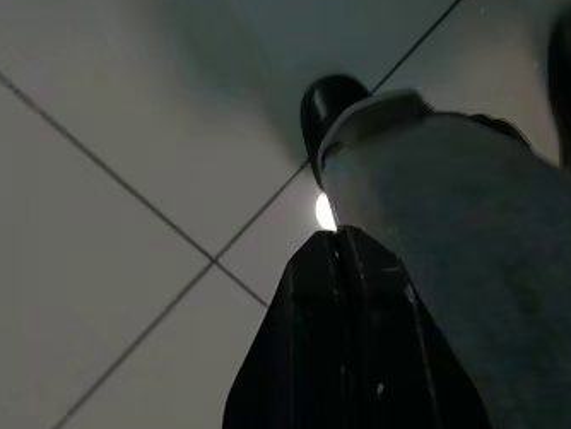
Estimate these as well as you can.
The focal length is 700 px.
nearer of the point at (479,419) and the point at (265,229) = the point at (479,419)
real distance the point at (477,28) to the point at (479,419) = 58cm
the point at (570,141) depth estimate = 62cm
